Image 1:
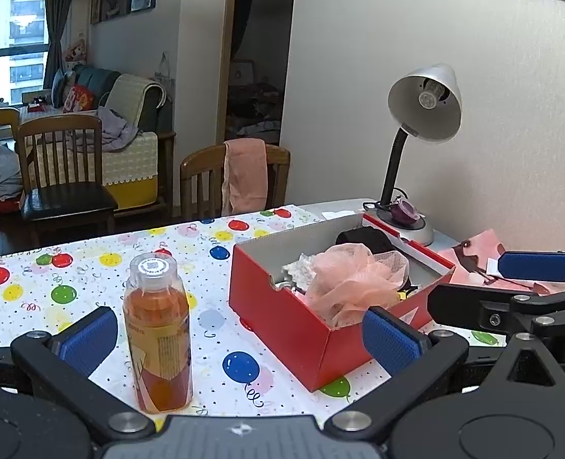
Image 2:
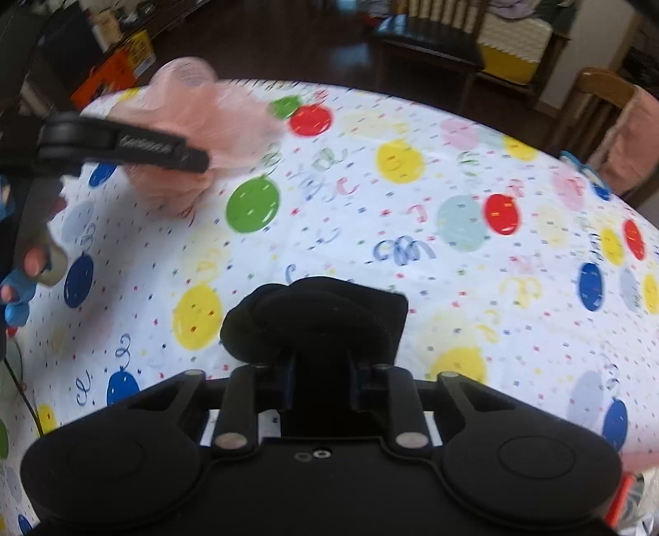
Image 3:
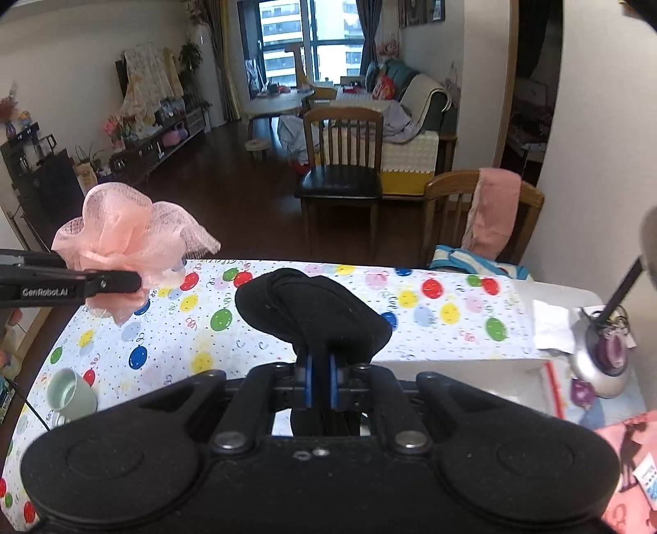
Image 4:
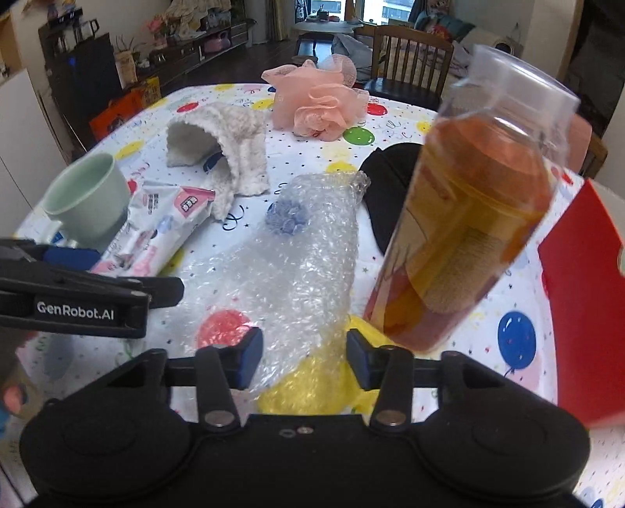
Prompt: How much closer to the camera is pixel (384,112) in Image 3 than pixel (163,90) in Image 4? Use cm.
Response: 48.7 cm.

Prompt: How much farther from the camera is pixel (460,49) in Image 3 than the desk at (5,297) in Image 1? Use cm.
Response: 80.2 cm.

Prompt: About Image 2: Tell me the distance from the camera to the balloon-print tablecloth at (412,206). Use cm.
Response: 21.5 cm.

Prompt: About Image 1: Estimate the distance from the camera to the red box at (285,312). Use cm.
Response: 45.3 cm.

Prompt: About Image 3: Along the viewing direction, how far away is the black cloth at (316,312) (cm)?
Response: 13.7 cm.

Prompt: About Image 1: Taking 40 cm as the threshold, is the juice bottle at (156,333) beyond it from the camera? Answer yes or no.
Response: No.

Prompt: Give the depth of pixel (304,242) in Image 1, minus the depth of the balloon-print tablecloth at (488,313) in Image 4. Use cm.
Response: 40.7 cm.

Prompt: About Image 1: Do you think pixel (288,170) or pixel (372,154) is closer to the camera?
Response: Pixel (372,154).

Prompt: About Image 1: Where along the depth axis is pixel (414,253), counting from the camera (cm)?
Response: 59.9 cm.

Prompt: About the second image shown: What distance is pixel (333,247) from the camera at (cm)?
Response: 20.6 cm.

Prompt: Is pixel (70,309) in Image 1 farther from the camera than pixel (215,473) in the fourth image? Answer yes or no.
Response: Yes.

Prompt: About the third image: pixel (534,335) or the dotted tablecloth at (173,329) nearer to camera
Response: Pixel (534,335).

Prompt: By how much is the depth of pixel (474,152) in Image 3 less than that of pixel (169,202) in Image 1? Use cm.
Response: 56.2 cm.

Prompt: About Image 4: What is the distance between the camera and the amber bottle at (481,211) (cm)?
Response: 9.3 cm.

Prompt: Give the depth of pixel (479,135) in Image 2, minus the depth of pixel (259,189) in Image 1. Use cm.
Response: -110.4 cm.

